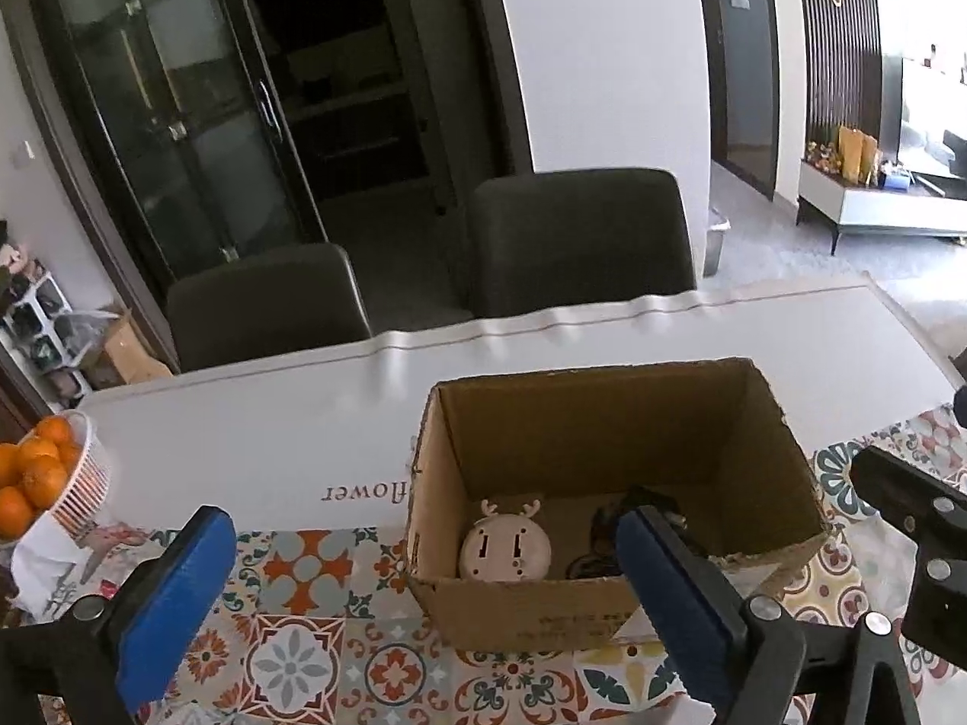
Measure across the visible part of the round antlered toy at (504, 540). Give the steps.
Real span ≈ 6.7 cm
Edges: (463, 541), (549, 540)
Span in the image = √((549 − 463)² + (541 − 540)²) = 86 px
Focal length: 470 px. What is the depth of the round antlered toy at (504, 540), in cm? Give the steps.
Depth = focal length × real span / span in the image = 470 × 6.7 / 86 = 36.6 cm
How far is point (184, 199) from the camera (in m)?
1.479
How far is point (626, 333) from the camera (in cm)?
55.7
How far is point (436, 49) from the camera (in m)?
1.231
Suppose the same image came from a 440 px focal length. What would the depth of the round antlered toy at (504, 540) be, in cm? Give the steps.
Depth = focal length × real span / span in the image = 440 × 6.7 / 86 = 34.3 cm
